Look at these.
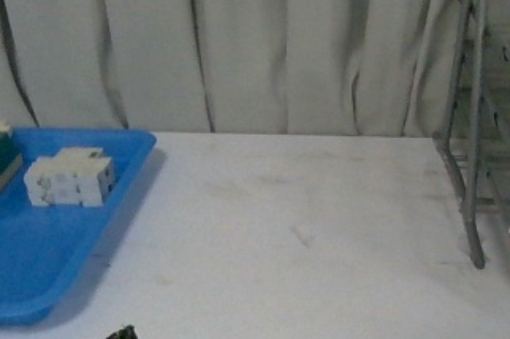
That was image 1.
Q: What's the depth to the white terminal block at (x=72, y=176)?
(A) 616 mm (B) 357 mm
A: A
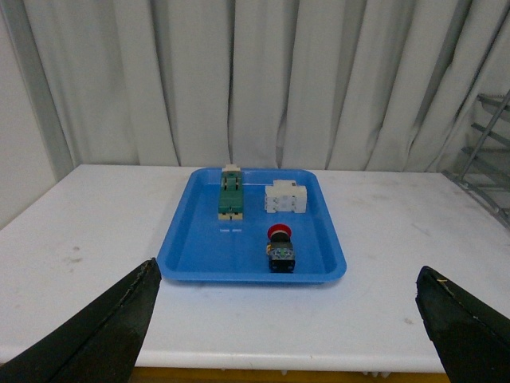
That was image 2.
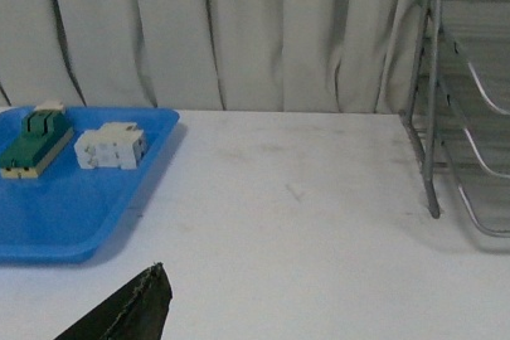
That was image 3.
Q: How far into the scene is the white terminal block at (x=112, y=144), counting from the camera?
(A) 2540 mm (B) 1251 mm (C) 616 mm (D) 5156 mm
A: C
